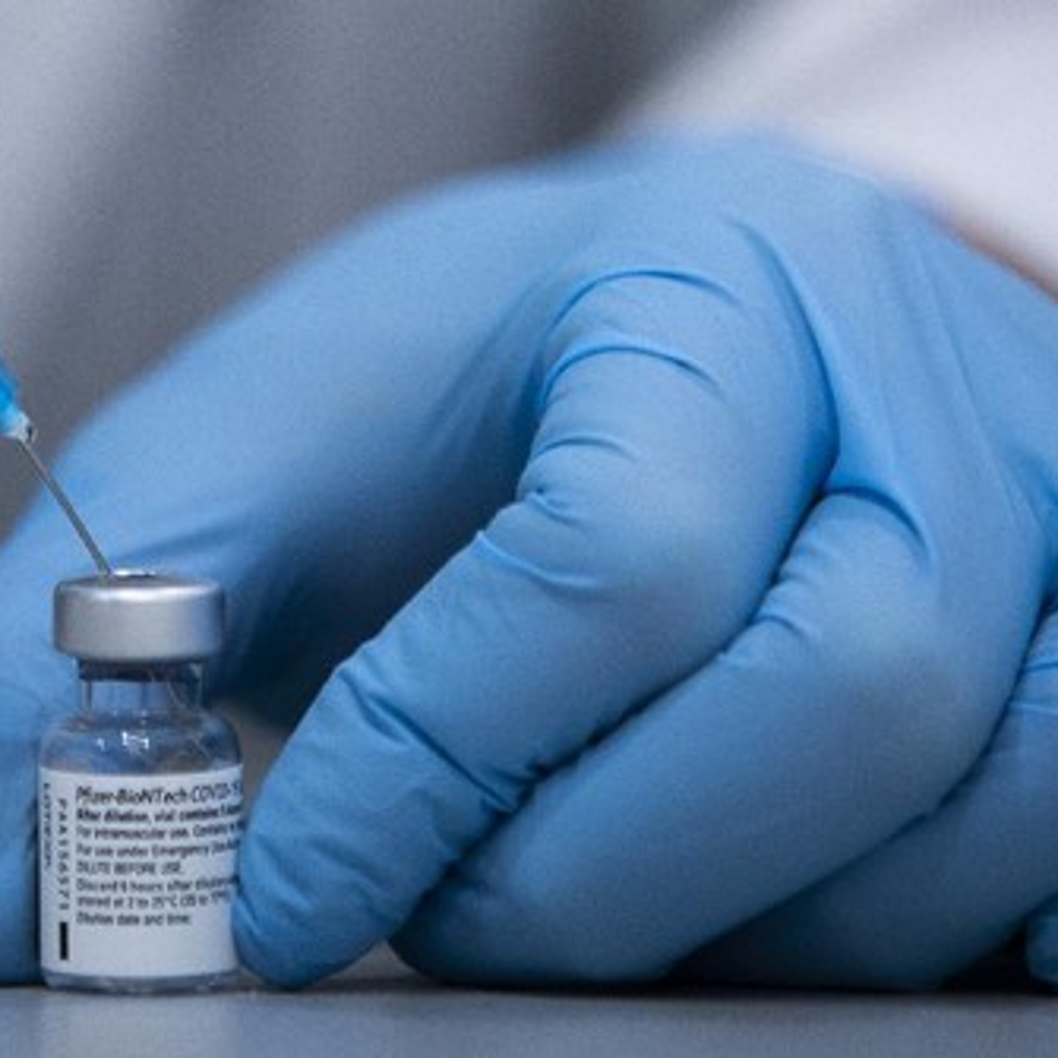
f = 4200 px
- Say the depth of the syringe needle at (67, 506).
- 37.8cm
